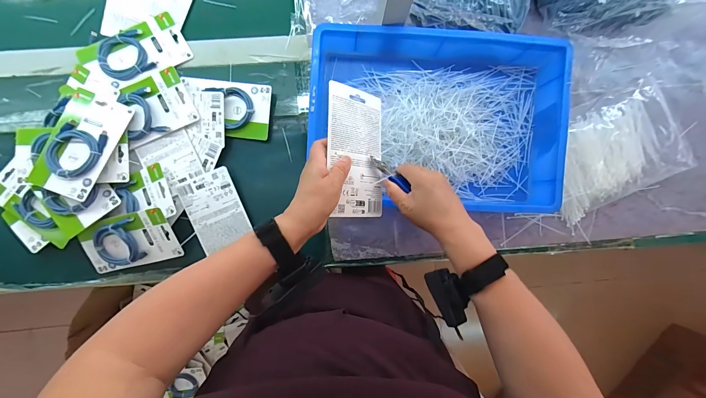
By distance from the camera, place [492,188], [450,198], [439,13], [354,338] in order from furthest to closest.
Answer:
[492,188]
[439,13]
[450,198]
[354,338]

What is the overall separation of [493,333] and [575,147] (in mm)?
403

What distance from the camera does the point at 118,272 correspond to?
1.877 ft

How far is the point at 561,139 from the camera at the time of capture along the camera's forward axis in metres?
0.497

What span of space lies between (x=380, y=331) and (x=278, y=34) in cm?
54.9

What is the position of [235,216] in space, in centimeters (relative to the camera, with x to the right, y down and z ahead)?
(-22.0, 3.4, 56.1)

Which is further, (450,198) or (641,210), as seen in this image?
(641,210)

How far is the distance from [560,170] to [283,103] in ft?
1.647

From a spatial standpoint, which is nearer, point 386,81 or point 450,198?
point 450,198

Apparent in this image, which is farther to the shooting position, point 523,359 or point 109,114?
point 109,114

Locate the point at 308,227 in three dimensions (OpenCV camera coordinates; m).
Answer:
(-0.052, 0.033, 0.351)

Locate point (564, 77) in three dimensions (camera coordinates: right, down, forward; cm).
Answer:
(35.0, -20.1, 49.8)

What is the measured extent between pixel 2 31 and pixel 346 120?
1.040 m

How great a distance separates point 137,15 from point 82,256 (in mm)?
457

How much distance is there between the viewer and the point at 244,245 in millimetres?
323

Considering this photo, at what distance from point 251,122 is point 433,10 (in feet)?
1.211

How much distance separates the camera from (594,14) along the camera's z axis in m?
0.468

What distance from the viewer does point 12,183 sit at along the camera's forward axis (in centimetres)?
53.8

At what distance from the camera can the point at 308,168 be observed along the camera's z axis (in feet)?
1.244

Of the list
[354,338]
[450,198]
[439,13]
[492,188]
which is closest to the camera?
[354,338]

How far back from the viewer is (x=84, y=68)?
534 millimetres

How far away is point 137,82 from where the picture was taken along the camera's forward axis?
20.83 inches

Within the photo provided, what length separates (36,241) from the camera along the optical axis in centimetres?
54.6
